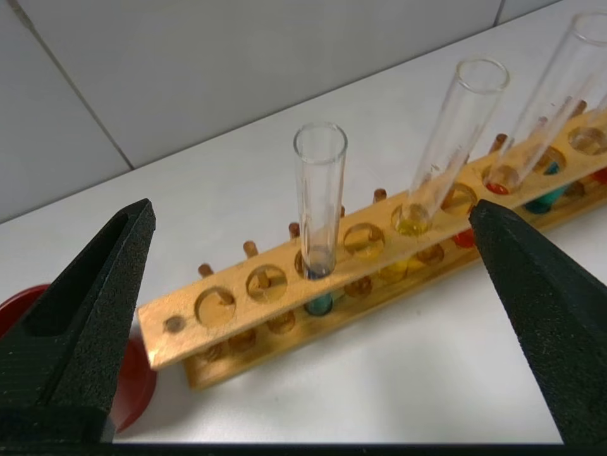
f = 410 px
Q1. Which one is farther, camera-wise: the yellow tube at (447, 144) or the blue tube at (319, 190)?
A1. yellow tube

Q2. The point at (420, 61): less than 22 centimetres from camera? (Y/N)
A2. N

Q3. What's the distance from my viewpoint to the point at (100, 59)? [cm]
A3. 29.0

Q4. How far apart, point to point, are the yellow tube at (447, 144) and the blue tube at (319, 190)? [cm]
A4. 6.4

